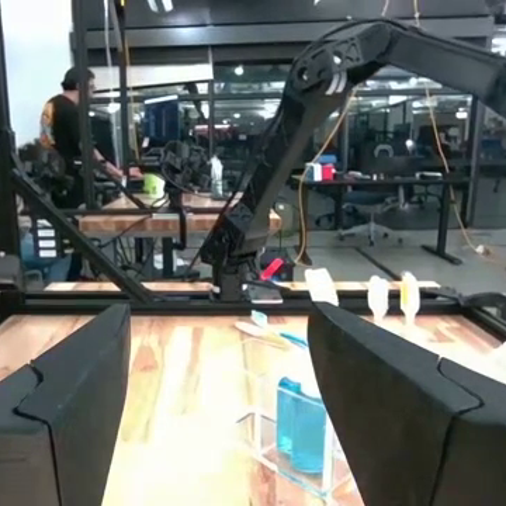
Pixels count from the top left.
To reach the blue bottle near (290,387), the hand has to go right.
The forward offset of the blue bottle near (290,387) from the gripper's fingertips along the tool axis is 0.224 m.
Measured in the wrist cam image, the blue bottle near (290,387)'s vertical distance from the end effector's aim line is 0.186 m down.
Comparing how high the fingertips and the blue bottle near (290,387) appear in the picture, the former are higher.
